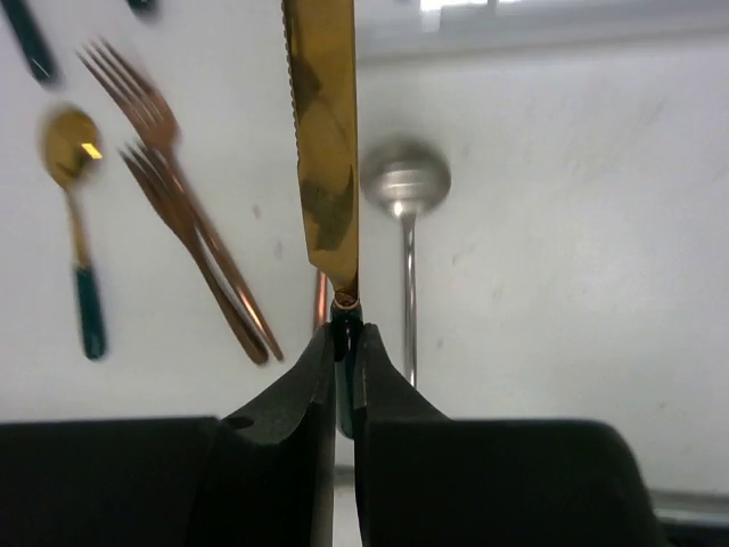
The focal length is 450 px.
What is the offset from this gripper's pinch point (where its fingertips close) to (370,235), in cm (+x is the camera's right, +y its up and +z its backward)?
(0.8, 4.4, -12.1)

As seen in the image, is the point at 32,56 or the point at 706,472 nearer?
the point at 32,56

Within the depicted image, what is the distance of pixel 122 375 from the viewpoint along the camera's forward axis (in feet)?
1.14

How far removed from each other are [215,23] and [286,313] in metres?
0.17

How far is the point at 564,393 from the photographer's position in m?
0.29

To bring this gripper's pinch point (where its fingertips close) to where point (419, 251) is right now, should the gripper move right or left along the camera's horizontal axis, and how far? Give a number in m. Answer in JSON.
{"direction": "right", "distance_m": 0.037}

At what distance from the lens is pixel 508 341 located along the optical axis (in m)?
0.28

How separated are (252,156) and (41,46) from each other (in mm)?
131

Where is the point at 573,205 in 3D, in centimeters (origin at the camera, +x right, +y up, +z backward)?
(11.3, 3.9, -24.5)

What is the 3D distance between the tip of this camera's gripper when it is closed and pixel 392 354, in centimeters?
15.8

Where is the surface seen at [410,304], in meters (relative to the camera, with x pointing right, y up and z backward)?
(0.028, -0.018, -0.284)

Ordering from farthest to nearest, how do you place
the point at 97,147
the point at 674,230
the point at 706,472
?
the point at 706,472 > the point at 97,147 > the point at 674,230

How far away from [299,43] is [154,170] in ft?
0.70

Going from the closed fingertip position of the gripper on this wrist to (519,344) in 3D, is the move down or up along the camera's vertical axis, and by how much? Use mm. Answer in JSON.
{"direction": "down", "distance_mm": 24}

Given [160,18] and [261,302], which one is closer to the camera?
[160,18]

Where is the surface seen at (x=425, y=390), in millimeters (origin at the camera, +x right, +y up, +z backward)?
(40, -78, -310)

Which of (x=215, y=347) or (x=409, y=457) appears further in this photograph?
(x=215, y=347)

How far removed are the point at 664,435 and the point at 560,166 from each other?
199 millimetres

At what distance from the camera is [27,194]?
0.961 ft

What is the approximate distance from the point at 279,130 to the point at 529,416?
0.25 m

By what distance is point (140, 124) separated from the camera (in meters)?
0.26

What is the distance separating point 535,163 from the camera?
9.40 inches

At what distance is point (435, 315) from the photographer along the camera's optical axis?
285mm

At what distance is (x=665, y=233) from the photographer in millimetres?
244

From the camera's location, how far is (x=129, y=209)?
11.28 inches

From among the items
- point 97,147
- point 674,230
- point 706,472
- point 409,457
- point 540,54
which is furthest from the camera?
point 706,472

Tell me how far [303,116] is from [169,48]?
0.19 m
